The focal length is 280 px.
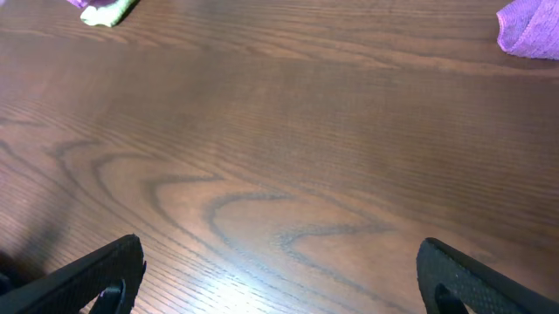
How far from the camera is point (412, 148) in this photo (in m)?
0.286

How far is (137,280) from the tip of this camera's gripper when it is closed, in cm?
4.7

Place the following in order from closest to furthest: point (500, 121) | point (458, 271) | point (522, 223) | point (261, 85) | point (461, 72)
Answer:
point (458, 271)
point (522, 223)
point (500, 121)
point (461, 72)
point (261, 85)

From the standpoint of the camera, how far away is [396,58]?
32.6 cm

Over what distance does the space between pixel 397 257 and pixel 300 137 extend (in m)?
0.158

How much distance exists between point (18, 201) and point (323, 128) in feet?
1.539

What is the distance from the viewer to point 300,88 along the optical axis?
351 millimetres

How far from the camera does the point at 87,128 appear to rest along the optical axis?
0.440 metres

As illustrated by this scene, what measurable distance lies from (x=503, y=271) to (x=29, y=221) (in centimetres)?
57.1

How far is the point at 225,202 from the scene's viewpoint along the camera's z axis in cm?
32.5

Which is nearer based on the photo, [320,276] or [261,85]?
[320,276]

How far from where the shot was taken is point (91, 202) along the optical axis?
1.260ft

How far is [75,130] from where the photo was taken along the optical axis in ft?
1.468

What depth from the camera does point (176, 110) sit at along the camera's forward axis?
398mm

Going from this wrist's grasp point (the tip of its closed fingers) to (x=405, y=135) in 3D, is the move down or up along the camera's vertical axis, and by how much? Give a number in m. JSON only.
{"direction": "up", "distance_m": 0.056}

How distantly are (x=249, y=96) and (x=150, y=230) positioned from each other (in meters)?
0.207

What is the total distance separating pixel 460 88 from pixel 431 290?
27.5 centimetres

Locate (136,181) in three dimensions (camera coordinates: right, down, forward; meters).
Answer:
(-0.186, 0.035, 0.374)

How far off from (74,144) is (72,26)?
292 mm

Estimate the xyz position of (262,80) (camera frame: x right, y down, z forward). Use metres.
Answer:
(-0.019, -0.099, 0.373)

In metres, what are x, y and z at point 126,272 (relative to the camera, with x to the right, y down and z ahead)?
(-0.046, 0.036, 0.086)

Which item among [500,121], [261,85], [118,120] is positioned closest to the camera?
[500,121]

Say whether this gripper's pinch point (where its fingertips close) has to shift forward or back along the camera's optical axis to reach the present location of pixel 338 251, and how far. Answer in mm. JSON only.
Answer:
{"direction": "forward", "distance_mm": 177}

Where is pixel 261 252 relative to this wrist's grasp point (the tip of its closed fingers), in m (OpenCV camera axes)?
(-0.016, 0.065, 0.198)

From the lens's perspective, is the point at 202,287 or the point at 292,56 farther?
the point at 292,56

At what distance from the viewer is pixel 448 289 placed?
79mm
